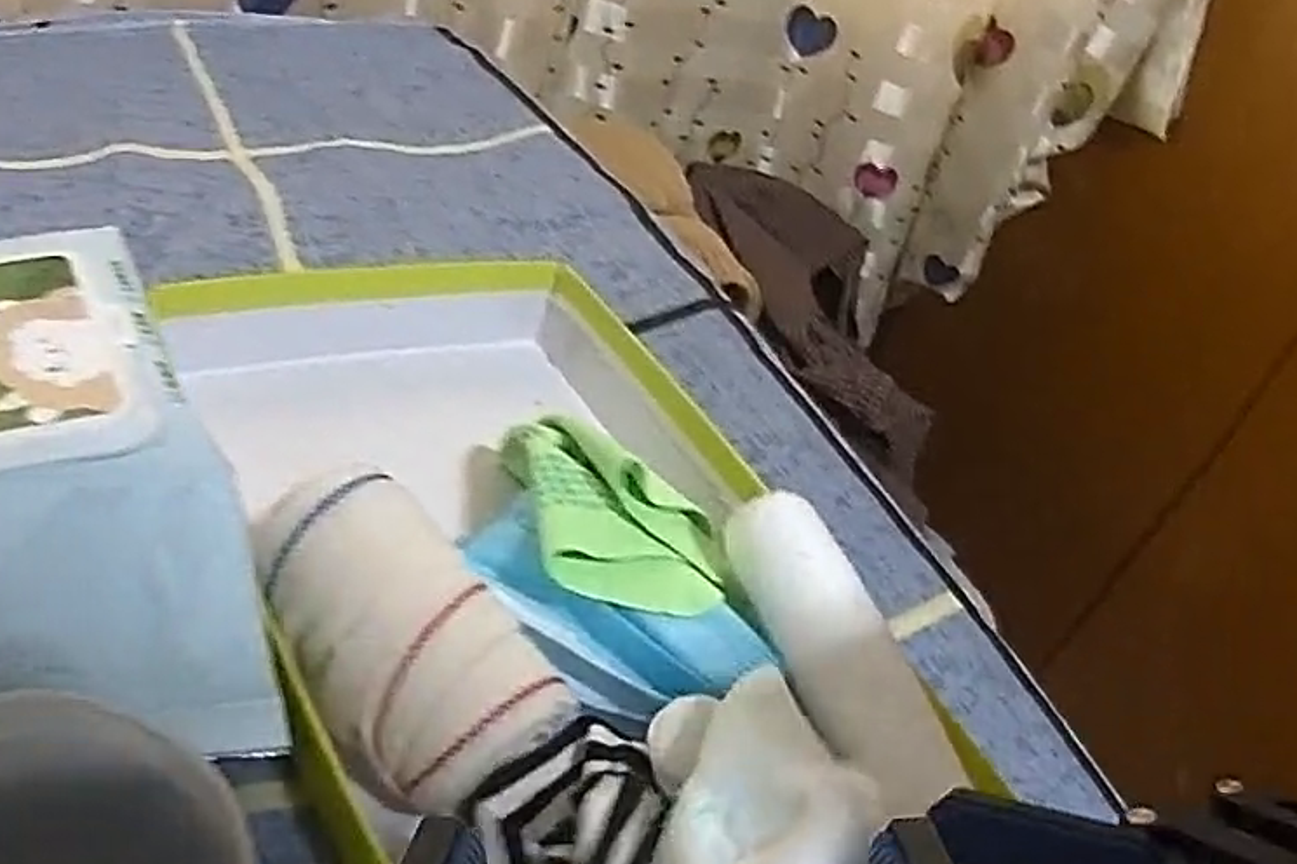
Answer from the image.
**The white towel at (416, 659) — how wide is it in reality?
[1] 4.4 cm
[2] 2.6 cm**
[1] 4.4 cm

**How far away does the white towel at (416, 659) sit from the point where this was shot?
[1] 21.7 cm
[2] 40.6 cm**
[1] 21.7 cm

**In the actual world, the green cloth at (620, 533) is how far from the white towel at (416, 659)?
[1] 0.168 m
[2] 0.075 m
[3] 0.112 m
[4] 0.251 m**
[2] 0.075 m

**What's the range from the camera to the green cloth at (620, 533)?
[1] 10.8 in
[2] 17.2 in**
[1] 10.8 in

